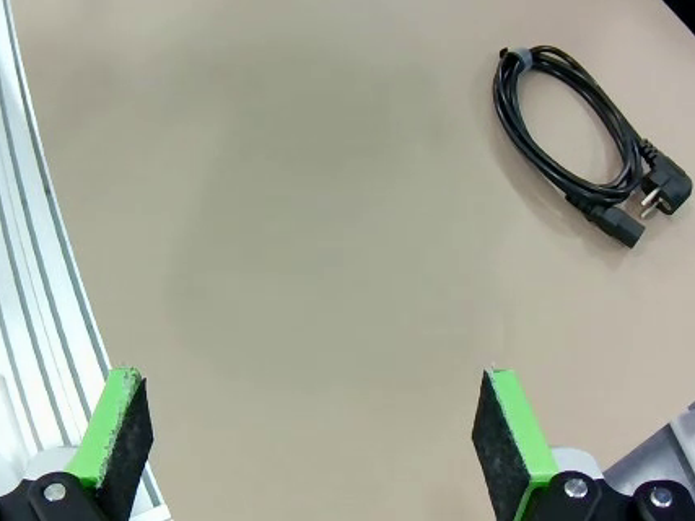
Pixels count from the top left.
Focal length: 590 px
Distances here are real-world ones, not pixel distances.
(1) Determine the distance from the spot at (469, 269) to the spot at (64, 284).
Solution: Approximately 15.4in.
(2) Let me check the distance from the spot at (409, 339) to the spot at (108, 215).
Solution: Approximately 9.2in.
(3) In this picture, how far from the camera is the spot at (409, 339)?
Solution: Approximately 14.9in.
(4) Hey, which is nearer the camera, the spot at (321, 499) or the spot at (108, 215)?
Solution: The spot at (321, 499).
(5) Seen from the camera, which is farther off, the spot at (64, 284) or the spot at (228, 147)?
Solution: The spot at (64, 284).
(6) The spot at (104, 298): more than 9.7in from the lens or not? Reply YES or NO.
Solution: YES.
